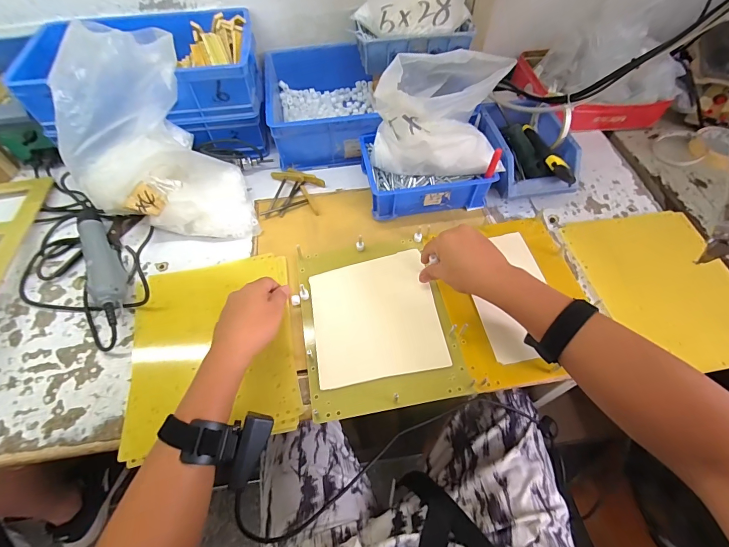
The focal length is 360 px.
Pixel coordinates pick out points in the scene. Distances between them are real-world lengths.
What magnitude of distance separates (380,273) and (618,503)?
89.6 centimetres

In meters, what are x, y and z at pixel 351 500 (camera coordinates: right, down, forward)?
(-0.018, 0.315, 0.498)

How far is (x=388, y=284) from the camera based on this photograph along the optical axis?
1.703 ft

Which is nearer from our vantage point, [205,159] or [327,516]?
[327,516]

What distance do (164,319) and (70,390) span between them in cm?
13.0

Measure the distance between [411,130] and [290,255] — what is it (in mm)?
248

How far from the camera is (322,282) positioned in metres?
0.517

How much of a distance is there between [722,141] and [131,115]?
39.41 inches

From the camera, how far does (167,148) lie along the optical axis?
50.7 centimetres

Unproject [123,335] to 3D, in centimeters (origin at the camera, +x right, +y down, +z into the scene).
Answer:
(-31.4, 8.1, 46.9)

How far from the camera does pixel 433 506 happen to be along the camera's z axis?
474 millimetres

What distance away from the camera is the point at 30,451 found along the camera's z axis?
1.313 feet

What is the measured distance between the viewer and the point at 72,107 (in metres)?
0.480

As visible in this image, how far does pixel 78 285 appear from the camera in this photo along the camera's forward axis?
531 mm

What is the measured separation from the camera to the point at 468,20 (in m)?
0.625

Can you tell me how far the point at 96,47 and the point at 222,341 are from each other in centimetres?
40.8

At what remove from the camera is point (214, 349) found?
372mm

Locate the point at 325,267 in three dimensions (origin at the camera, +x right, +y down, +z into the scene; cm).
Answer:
(-5.8, -0.9, 53.5)

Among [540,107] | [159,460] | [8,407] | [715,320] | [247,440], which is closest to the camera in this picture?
[159,460]

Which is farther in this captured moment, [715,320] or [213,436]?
[715,320]

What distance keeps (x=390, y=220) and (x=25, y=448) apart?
537mm

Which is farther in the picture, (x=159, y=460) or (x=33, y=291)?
(x=33, y=291)

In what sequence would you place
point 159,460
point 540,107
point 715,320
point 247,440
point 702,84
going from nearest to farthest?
point 159,460
point 247,440
point 715,320
point 540,107
point 702,84
